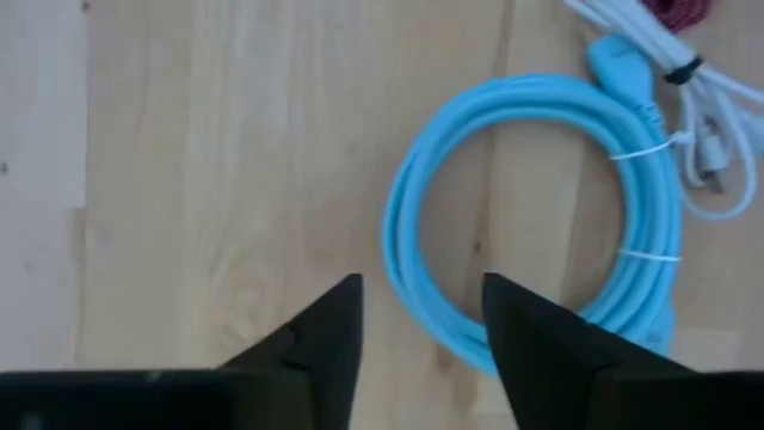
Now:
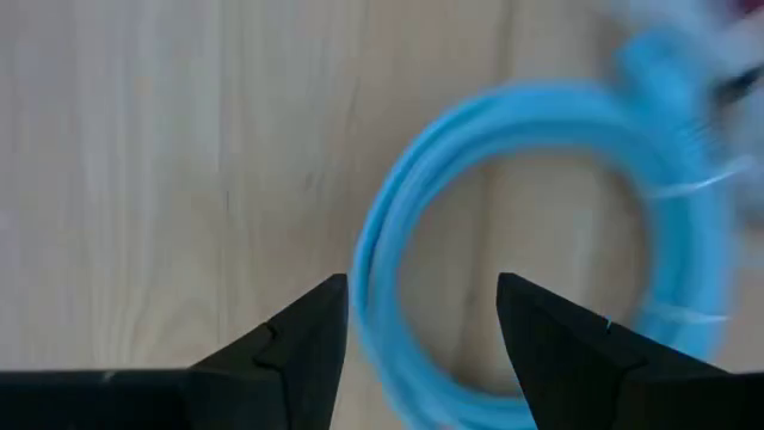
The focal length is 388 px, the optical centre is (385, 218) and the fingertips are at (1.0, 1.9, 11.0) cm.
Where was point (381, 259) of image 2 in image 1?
[404, 220]
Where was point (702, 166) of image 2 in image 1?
[656, 135]
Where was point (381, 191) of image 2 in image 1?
[406, 158]
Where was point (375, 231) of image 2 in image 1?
[399, 193]
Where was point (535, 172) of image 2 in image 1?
[527, 140]
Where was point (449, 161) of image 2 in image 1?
[457, 129]
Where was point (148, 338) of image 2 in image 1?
[222, 268]
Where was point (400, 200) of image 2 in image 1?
[418, 166]
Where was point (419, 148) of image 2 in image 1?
[435, 124]
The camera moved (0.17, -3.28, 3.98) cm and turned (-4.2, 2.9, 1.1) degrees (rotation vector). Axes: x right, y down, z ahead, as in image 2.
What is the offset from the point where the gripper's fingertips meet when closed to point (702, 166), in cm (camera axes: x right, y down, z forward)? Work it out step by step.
Match in image 1: (656, 135)
Lens distortion: small
With the camera's turn undone = (656, 135) rotated by (4.2, -2.9, -1.1) degrees = (631, 103)
Disparity in x = 631 - 702 = -71 px
Pixels from centre = 631 - 385 = 246 px
Depth = (focal length * move right - pixels from centre * move ahead) / disparity = (388 * 0.17 - 246 * 3.98) / (-71) = (65.96 - 979.08) / (-71) = -913.12 / (-71) = 12.9 cm
Right of the camera ~ 10.7 cm
Down from the camera ~ -1.8 cm
From the fingertips = (right, down, depth) - fingertips = (10.7, -1.8, 12.9) - (1.0, 1.9, 11.0) = (9.7, -3.7, 1.9) cm
Between the fingers? no
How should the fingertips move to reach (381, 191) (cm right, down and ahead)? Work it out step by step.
Match in image 1: (406, 158)
Lens distortion: small
With the camera's turn undone = (406, 158) rotated by (4.2, -2.9, -1.1) degrees = (385, 128)
Disparity in y = 128 - 191 = -63 px
Pixels from centre = 128 - 218 = -90 px
Depth = (focal length * move down - pixels from centre * move ahead) / disparity = (388 * (-3.28) - (-90) * 3.98) / (-63) = (-1272.64 - (-358.2)) / (-63) = -914.44 / (-63) = 14.5 cm
Right of the camera = (x - centre x) * depth / focal length = (381 - 385) * 14.5 / 388 = -0.1 cm
Down from the camera = (y - centre y) * depth / focal length = (191 - 218) * 14.5 / 388 = -1.0 cm
From the fingertips = (right, down, depth) - fingertips = (-0.1, -1.0, 14.5) - (1.0, 1.9, 11.0) = (-1.1, -2.9, 3.5) cm
Between the fingers? no
